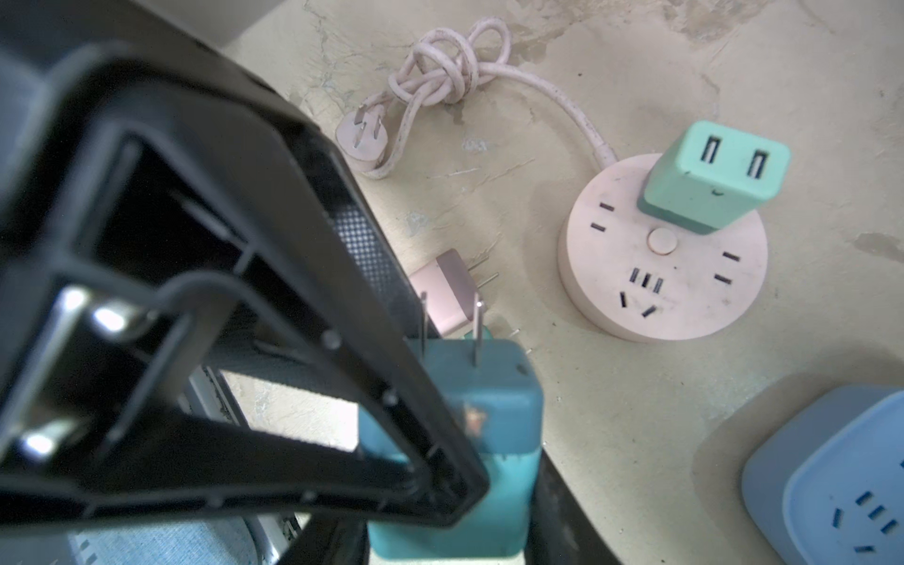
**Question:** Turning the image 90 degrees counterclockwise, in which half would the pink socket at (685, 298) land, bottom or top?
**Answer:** top

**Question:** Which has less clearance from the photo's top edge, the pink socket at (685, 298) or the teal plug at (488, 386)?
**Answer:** the pink socket

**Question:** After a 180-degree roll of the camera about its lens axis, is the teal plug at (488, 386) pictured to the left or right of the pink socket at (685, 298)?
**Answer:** right

